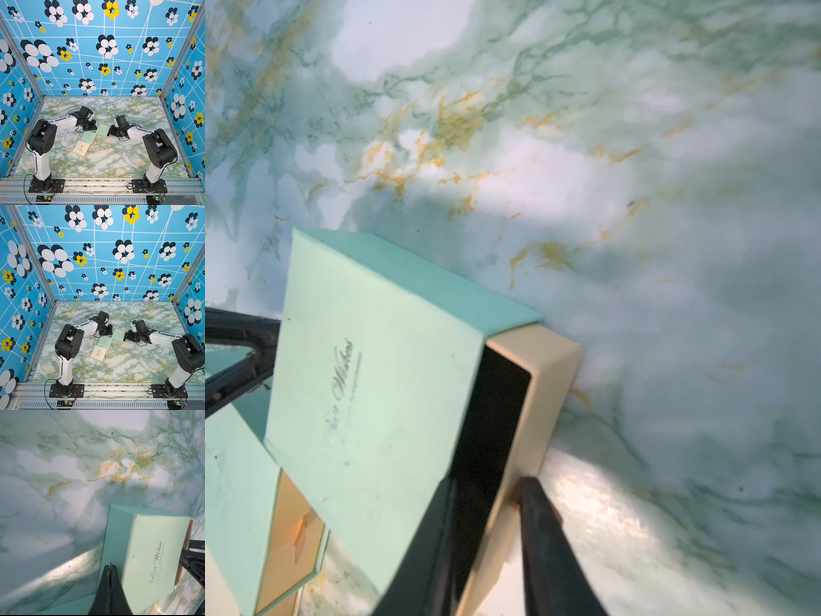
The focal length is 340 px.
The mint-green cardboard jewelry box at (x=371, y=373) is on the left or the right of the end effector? left
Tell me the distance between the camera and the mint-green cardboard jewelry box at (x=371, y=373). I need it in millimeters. 109
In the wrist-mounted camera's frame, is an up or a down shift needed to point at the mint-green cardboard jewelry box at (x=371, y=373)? up
